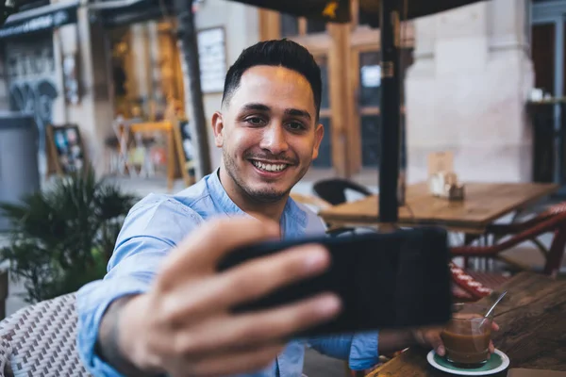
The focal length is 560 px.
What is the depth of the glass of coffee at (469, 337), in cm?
124.1
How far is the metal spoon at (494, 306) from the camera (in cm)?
131.0
